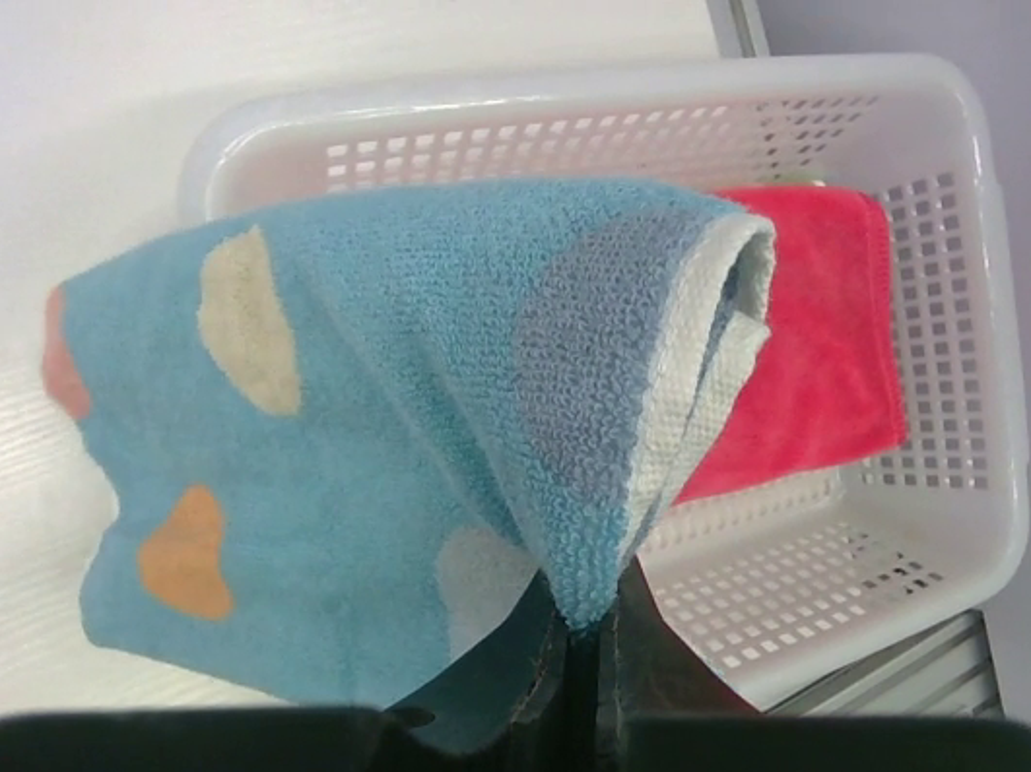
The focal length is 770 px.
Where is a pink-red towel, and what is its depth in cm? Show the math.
Location: (822, 369)
Endpoints: (790, 187), (790, 474)
Size in the image = 474 - 187 = 287 px
Actual size ~ 14.7 cm
Depth = focal length * actual size / size in the image = 770 * 14.7 / 287 = 39.4 cm
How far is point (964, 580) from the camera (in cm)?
38.2
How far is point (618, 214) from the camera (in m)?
0.13
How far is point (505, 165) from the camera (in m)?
0.31
